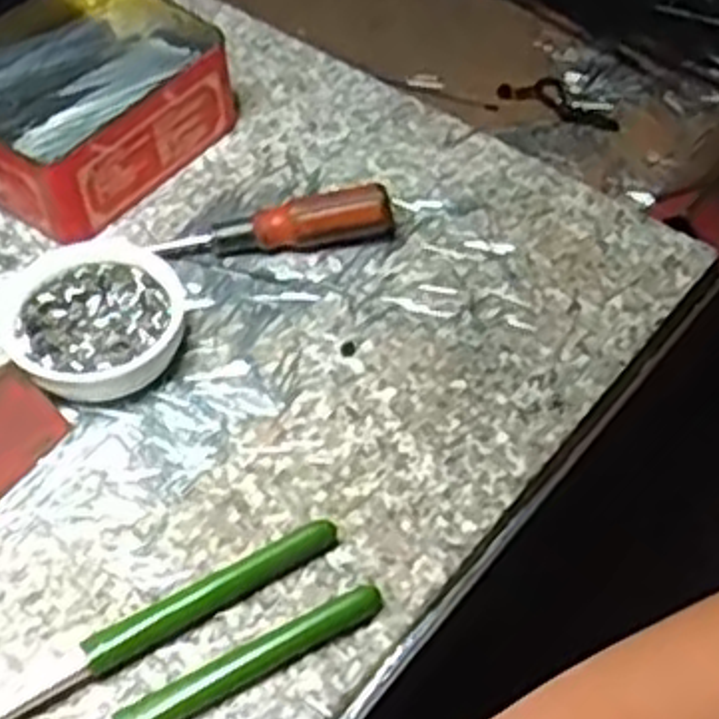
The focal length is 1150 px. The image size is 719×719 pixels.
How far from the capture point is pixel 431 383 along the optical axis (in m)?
0.48

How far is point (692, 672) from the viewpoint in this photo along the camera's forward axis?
0.30 meters

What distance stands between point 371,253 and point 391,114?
4.00 inches

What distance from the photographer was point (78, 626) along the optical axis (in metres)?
0.41

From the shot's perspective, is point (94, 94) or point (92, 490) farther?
point (94, 94)

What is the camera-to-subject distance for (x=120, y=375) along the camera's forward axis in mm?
467

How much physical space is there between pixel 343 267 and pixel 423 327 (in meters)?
0.05

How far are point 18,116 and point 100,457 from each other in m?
0.18

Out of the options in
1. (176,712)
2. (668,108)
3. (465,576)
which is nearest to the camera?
(176,712)

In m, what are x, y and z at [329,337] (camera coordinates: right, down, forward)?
(-0.013, -0.009, 0.499)

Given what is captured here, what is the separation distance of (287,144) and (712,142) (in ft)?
0.74

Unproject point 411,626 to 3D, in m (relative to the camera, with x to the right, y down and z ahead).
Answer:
(0.019, 0.097, 0.412)

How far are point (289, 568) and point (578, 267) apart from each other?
200 millimetres

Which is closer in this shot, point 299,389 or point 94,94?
point 299,389

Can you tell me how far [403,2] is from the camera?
0.69m

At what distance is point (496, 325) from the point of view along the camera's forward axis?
502 millimetres

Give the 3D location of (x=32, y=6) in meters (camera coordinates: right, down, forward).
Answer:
(-0.162, -0.175, 0.592)

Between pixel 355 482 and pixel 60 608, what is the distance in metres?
0.12

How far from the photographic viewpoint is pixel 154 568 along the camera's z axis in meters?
0.43

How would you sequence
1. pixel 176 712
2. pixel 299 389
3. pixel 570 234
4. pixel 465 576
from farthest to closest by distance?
pixel 570 234
pixel 299 389
pixel 465 576
pixel 176 712

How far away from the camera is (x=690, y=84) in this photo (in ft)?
2.10

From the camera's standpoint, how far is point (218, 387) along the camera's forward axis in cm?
48.2

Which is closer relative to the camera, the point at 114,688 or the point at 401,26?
the point at 114,688
